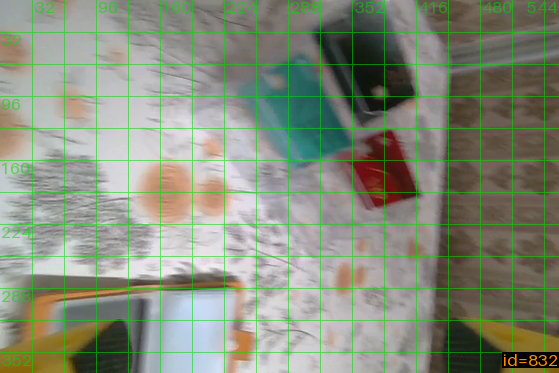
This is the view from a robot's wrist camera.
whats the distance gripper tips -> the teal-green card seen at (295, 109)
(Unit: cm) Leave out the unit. 21.7
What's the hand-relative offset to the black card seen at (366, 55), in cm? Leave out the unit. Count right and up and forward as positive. (6.1, 4.0, 23.3)
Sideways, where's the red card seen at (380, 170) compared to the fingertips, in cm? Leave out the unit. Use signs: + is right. 8.7
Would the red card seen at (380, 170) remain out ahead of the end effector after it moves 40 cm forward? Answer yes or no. no
